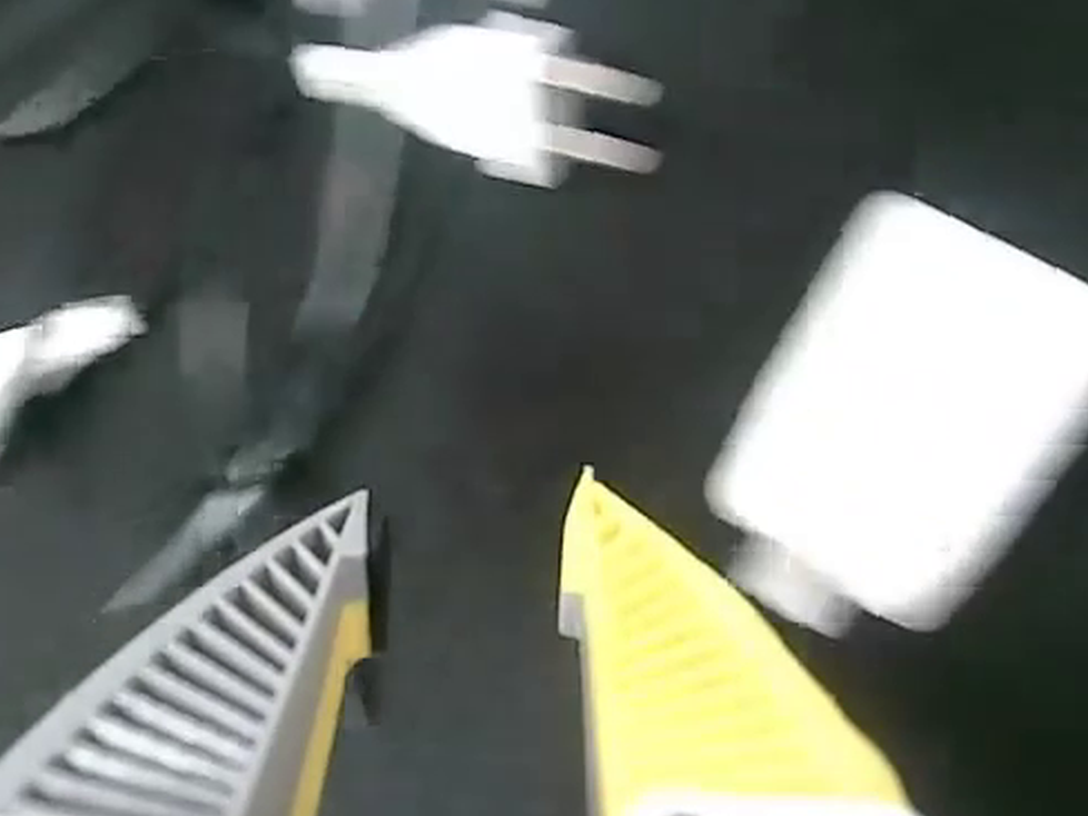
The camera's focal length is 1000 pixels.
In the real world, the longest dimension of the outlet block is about 6.3cm.
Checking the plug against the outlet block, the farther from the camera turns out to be the plug.
